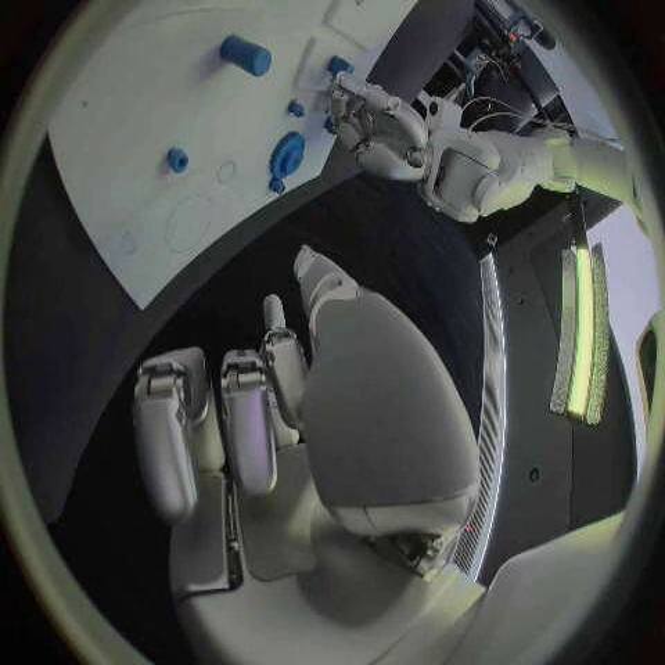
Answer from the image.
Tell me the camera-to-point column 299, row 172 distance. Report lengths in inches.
11.4 inches
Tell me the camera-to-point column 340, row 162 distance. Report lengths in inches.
15.8 inches
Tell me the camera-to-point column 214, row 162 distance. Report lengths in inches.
5.3 inches
